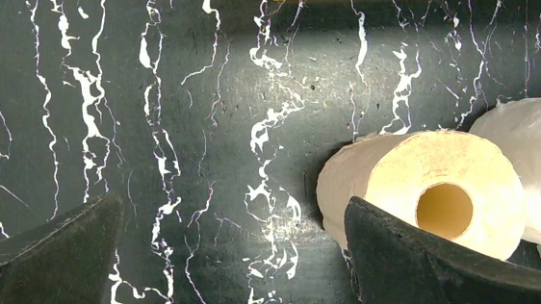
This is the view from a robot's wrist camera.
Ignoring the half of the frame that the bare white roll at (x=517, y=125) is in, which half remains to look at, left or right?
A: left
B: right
A
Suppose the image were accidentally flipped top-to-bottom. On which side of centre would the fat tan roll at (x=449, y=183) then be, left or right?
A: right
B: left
A
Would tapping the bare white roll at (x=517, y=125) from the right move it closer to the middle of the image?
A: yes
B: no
A
